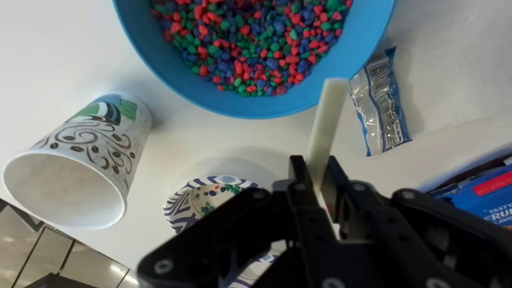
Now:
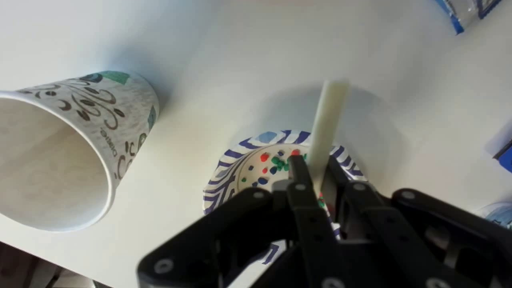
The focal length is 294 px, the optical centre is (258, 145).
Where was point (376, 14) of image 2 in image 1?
hidden
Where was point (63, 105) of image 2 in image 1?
[104, 163]
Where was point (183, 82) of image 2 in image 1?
[176, 117]
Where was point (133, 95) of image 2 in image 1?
[139, 131]
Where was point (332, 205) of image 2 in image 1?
on the gripper
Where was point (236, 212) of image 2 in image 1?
on the gripper
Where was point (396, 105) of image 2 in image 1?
hidden
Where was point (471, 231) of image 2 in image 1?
on the gripper
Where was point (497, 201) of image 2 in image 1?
hidden
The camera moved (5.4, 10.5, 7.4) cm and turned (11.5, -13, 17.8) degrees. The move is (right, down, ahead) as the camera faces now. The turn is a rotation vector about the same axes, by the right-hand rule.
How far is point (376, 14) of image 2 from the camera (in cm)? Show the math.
In image 1: hidden, so can't triangulate
Estimated depth ≈ 21.9 cm
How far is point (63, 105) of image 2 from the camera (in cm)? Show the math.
In image 1: (104, 163)
Lens distortion: small
With the camera's turn undone = (104, 163) rotated by (-11.5, 13, -17.8) degrees = (196, 254)
Parallax in y = 254 - 105 = 149 px
Pixels from centre = 254 - 145 = 109 px
Depth = (focal length · move down - pixels from centre · move ahead) / parallax = (294 · 10.5 - 109 · 7.4) / 149 = (3087 - 806.6) / 149 = 2280.4 / 149 = 15.3 cm
